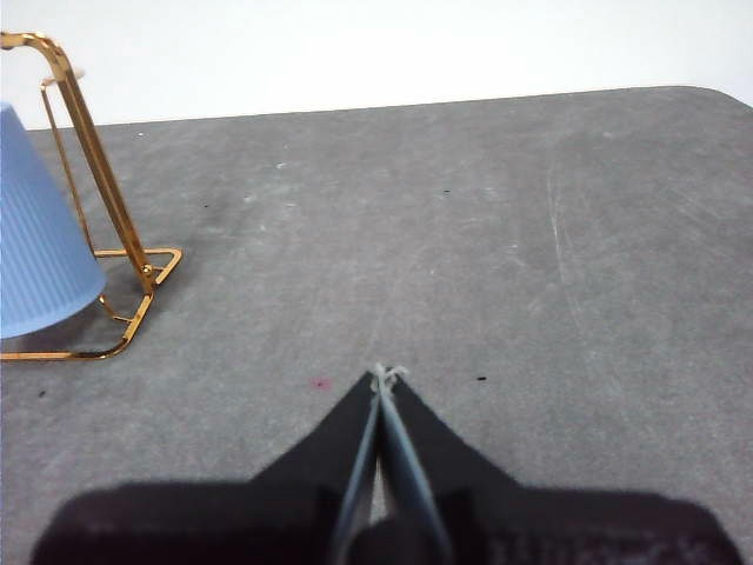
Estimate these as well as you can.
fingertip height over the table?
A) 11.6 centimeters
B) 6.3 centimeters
A
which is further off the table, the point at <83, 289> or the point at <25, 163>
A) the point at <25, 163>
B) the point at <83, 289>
A
